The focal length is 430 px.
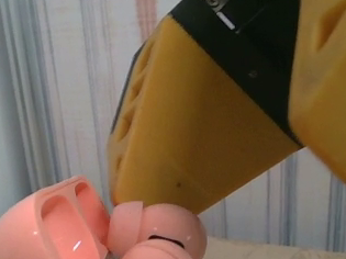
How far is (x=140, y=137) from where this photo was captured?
112mm

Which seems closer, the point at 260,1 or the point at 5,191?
the point at 260,1

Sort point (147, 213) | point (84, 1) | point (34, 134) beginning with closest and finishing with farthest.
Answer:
point (147, 213) → point (84, 1) → point (34, 134)

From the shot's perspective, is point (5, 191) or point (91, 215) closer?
point (91, 215)

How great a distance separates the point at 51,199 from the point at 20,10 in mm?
786

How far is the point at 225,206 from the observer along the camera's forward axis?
732 mm

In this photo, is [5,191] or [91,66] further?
[5,191]

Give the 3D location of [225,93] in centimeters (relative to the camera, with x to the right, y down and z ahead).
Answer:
(1.6, -1.0, 13.1)

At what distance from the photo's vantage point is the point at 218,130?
0.409ft

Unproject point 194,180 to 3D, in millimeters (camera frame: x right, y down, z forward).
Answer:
(6, 14, 115)

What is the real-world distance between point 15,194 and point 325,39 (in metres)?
0.904

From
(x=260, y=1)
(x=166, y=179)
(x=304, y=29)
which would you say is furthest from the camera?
(x=260, y=1)

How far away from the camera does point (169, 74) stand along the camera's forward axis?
123mm

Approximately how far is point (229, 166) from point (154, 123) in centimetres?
2.5

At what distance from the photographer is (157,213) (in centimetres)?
8.9

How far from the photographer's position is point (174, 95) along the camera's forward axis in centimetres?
12.1

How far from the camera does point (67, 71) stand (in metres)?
0.789

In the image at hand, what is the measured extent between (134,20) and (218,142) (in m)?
0.632

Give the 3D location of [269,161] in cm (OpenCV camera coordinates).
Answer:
(2.9, 1.0, 13.0)

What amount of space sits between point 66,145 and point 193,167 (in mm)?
741

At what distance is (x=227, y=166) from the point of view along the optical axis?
4.80 inches

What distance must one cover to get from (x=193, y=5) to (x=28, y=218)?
93mm

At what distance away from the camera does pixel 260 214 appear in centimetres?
71.3
